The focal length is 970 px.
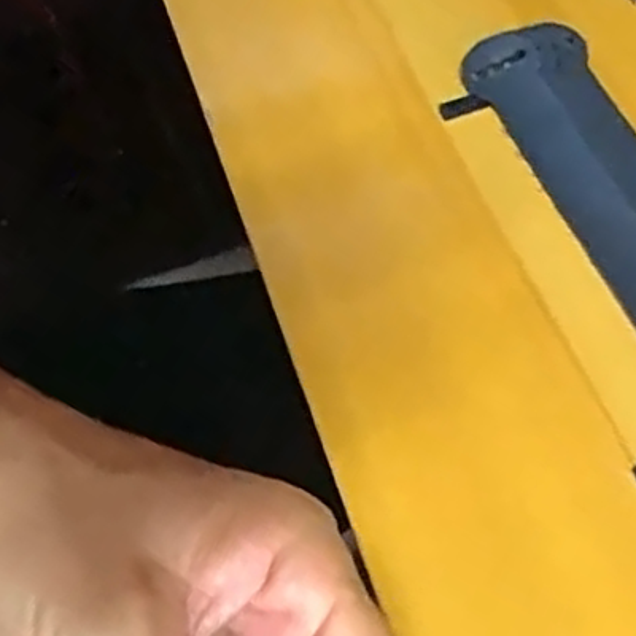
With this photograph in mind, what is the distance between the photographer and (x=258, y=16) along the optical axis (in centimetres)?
37.8

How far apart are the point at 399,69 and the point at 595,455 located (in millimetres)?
163

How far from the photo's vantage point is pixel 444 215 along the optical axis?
0.310m

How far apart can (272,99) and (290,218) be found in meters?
0.057

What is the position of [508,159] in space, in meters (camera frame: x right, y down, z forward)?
(0.064, -0.053, 0.317)

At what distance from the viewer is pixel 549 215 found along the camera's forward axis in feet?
0.987

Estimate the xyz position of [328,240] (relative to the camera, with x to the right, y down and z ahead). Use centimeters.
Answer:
(0.4, -2.5, 31.4)

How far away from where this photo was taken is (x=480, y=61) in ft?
1.119

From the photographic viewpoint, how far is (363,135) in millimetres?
334

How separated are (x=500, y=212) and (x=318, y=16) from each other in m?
0.121

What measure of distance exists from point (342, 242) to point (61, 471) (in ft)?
0.433

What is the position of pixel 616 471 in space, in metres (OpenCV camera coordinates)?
(0.078, 0.040, 0.254)

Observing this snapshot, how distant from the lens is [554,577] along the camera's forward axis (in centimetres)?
24.4

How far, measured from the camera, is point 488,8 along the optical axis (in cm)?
35.7

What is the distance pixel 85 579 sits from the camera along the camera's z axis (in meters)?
0.195

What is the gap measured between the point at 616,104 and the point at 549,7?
2.18 inches

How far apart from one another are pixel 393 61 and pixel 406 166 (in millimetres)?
53

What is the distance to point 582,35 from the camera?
1.116 feet
